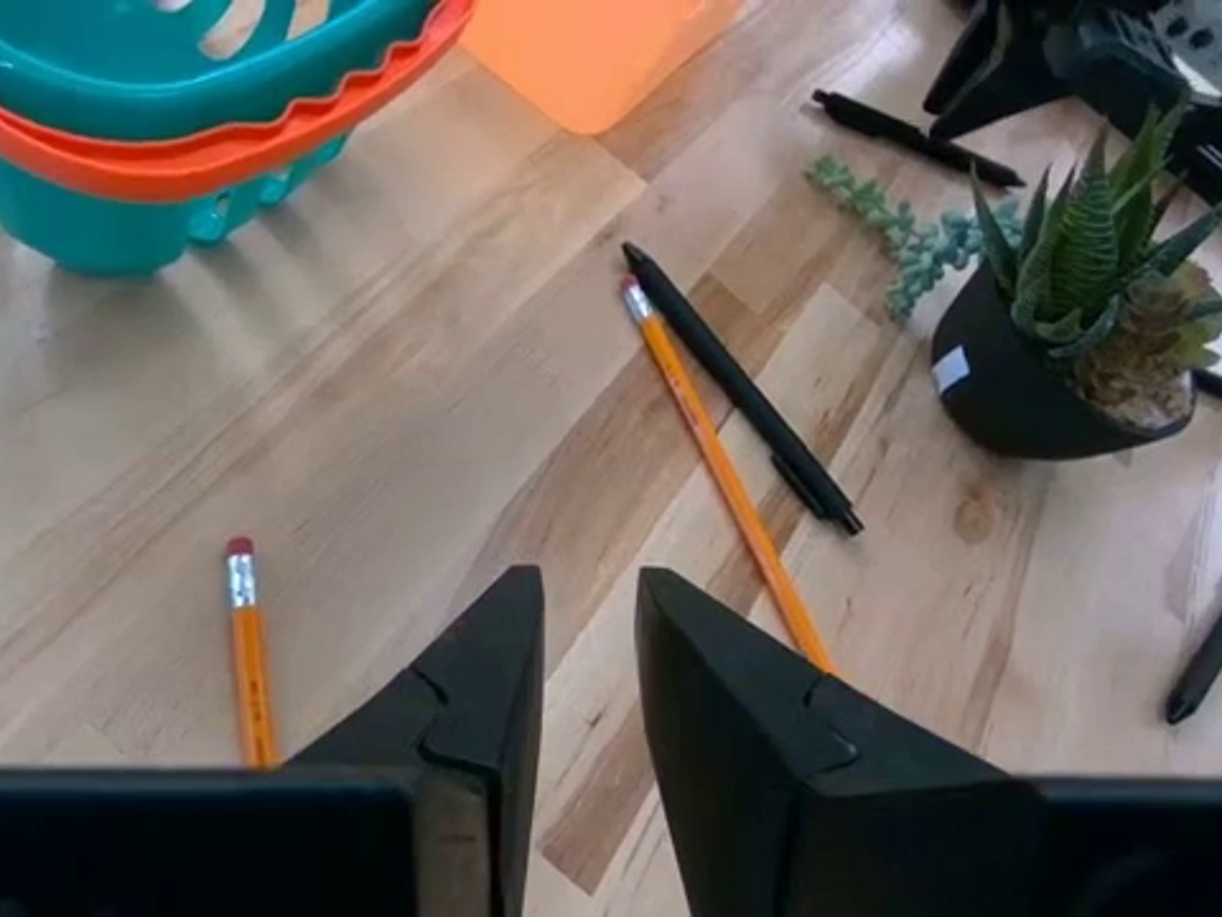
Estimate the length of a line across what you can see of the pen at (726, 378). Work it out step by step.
Actual size: about 14.6 cm
Edges: (624, 253), (853, 533)
Apparent size = sqrt((853 - 624)^2 + (533 - 253)^2) = 362 px
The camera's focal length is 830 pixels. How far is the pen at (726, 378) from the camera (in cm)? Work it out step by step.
Distance = focal length * actual size / apparent size = 830 * 14.6 / 362 = 33.5 cm
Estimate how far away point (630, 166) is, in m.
0.376
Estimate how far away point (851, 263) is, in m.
0.402
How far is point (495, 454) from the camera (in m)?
0.282
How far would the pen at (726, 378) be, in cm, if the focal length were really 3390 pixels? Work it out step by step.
Distance = focal length * actual size / apparent size = 3390 * 14.6 / 362 = 136.7 cm
